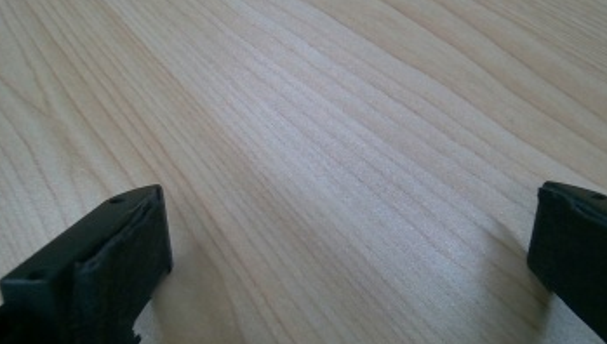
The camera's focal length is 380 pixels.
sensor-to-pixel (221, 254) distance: 98 mm
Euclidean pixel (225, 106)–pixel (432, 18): 81 mm
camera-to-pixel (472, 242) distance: 97 mm
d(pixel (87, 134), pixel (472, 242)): 115 mm
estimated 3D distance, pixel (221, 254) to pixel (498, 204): 76 mm
